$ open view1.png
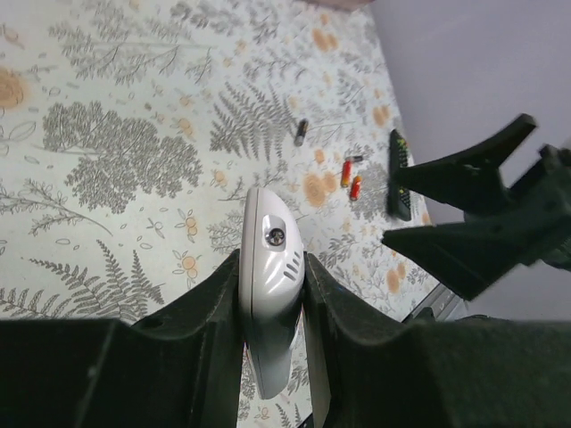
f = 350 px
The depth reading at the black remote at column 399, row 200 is 59.1cm.
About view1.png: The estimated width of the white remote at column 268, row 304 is 2.0cm.
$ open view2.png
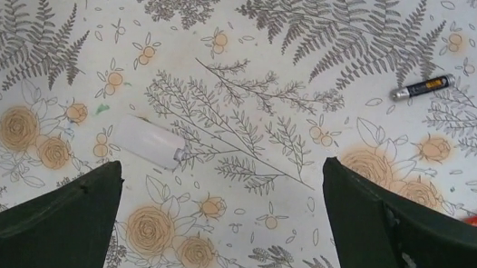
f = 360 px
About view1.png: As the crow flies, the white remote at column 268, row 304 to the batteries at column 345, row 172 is 43.7cm.
